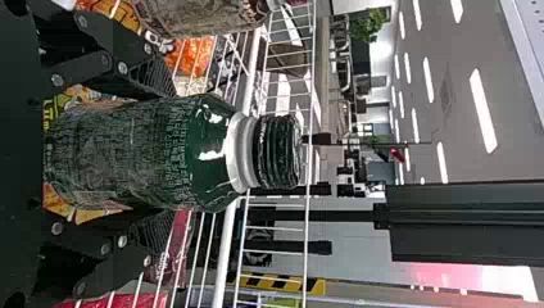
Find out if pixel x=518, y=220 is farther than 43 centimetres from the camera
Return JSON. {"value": true}
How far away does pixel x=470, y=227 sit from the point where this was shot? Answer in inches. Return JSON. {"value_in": 43.5}
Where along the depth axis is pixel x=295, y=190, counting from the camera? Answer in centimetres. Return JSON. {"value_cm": 159.1}
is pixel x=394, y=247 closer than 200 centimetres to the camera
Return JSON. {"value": true}
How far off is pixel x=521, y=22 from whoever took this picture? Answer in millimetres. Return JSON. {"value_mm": 337}
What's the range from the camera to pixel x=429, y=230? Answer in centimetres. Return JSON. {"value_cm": 112.4}
